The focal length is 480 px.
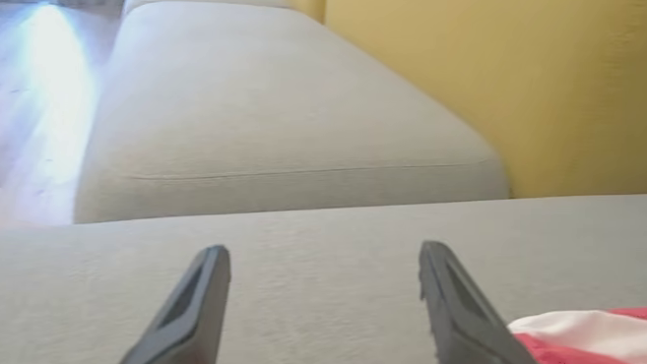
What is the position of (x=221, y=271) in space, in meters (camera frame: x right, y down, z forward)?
(-0.021, 0.019, 0.100)

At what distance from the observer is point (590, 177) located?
65.0 centimetres

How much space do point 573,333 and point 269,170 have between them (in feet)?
1.26

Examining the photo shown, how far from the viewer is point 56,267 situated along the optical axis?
313 mm

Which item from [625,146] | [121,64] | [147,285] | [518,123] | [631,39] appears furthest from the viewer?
[121,64]

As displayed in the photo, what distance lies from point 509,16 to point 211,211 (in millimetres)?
521

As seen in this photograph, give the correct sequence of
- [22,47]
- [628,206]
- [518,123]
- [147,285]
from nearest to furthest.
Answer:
[147,285], [628,206], [518,123], [22,47]

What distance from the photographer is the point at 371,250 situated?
35.3cm

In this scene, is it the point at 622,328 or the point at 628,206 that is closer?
the point at 622,328

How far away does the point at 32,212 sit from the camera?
40.72 inches

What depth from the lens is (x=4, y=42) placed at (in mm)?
2269

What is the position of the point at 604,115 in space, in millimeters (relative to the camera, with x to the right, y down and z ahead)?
(354, -83, 610)

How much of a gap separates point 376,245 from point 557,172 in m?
0.41

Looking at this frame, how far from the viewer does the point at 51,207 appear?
106.7cm

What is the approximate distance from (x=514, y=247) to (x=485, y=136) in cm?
43.1

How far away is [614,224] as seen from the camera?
1.396 ft

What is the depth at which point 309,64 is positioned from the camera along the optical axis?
874 mm

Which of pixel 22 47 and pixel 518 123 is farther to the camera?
pixel 22 47

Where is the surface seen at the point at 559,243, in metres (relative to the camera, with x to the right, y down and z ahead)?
(0.190, 0.050, 0.384)

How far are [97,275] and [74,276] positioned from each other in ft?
0.05

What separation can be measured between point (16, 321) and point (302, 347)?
16.3cm

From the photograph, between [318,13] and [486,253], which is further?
[318,13]

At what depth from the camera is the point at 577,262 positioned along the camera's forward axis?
356 millimetres
